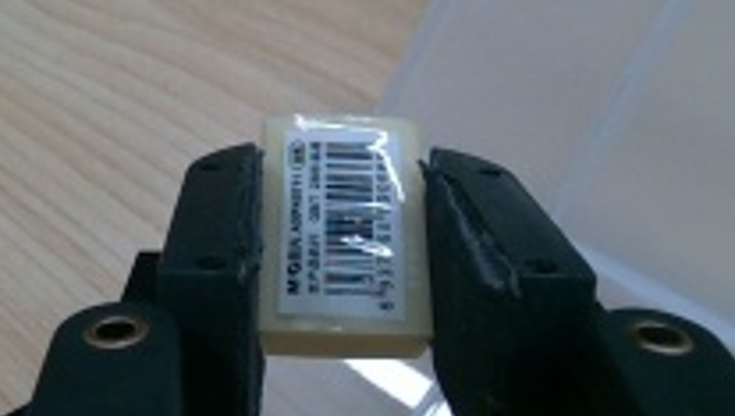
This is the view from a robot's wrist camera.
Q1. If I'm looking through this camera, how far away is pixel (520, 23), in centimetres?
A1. 16.1cm.

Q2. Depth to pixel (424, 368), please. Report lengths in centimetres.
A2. 16.0cm.

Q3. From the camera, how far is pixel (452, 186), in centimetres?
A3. 9.4cm.

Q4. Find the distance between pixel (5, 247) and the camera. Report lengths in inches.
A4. 6.7in.

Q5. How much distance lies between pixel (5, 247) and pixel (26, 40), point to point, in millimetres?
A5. 70mm.

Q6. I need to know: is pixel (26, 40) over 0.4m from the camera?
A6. Nope.

